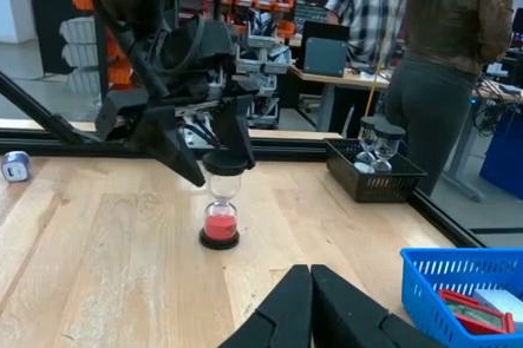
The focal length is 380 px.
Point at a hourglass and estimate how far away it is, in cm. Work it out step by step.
Position in the image: (223, 164)
Endpoints: (220, 249), (224, 151)
Size in pixels = √((224 − 220)² + (249 − 151)²) = 98 px
Physical size ≈ 10.8 cm
Depth = focal length × physical size / size in pixels = 380 × 10.8 / 98 = 41.9 cm
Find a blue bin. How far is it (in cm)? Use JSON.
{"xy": [462, 270], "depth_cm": 37.3}
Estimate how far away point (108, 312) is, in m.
0.325
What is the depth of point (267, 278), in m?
0.387
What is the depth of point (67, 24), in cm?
227.0
